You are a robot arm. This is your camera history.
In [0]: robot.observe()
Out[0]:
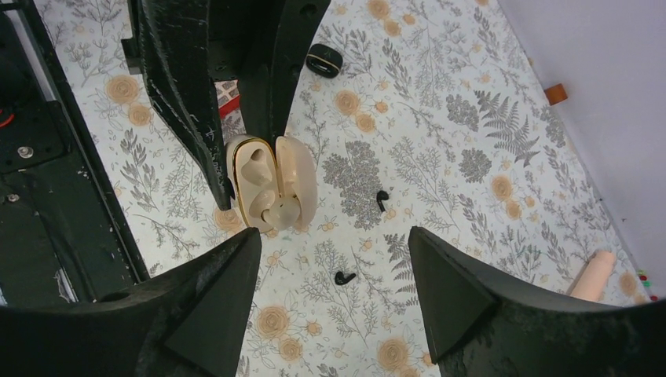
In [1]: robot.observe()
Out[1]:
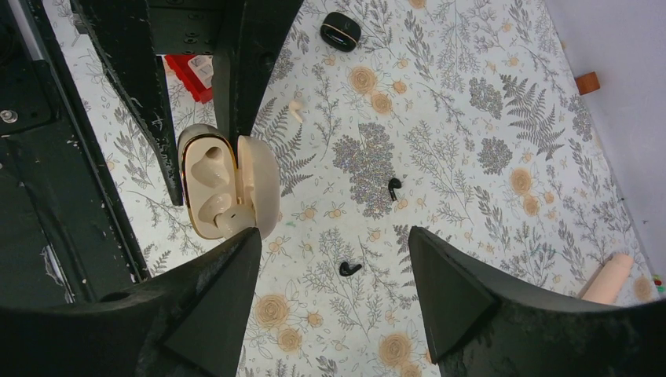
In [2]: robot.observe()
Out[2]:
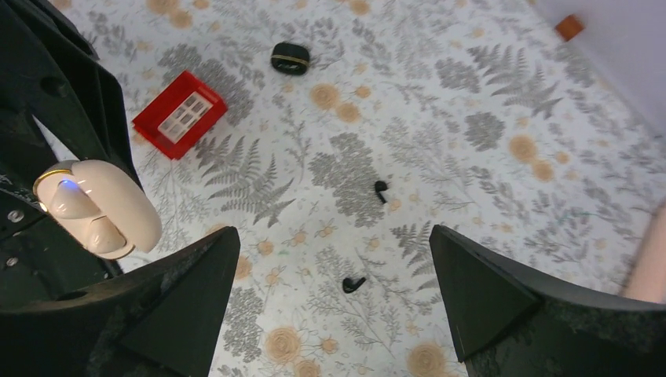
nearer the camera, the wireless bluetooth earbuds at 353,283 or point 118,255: point 118,255
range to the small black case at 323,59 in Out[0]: 49.1 cm
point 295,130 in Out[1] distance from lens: 44.1 cm
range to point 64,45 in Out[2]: 15.1 cm
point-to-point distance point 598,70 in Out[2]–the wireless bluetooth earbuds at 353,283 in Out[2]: 49.3 cm
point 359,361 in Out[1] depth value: 43.4 cm
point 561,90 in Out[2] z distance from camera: 50.1 cm
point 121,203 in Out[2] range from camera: 15.2 cm
